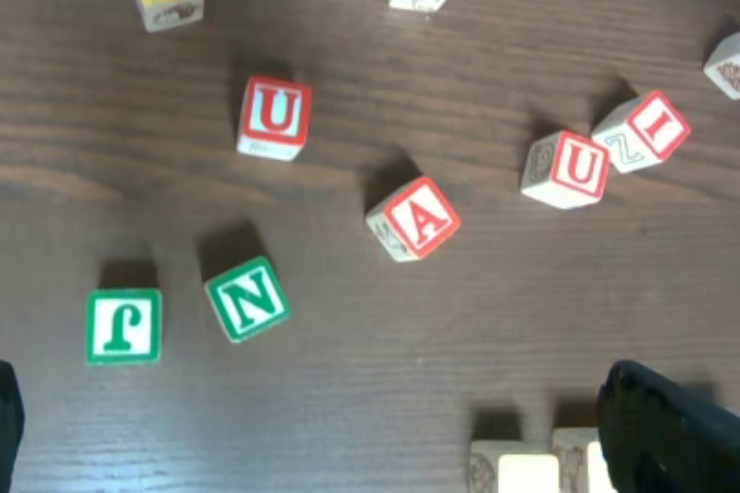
Horizontally, the red-bordered cube at (x=413, y=222) is offset from the gripper to the right.
The TCP must translate sideways to align with the red-lettered cube at (x=277, y=99), by 12 millimeters left.
The green-bordered airplane cube at (x=123, y=334) lies to the gripper's left.
